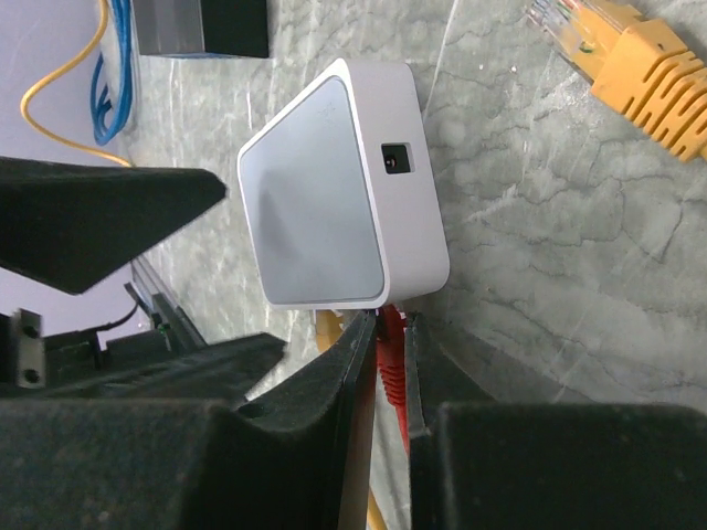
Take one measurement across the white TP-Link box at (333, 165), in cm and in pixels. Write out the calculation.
True size ≈ 6.9 cm
Opposite edges: (316, 79), (362, 308)
Size in pixels = √((362 - 316)² + (308 - 79)²) = 234 px
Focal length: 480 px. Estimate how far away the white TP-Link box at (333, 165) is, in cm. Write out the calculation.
Distance = focal length × true size / size in pixels = 480 × 6.9 / 234 = 14.2 cm
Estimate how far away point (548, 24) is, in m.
0.099
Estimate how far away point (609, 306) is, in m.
0.102
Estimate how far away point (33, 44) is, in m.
0.577
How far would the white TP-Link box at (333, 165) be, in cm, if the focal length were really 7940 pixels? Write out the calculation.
Distance = focal length × true size / size in pixels = 7940 × 6.9 / 234 = 234.1 cm
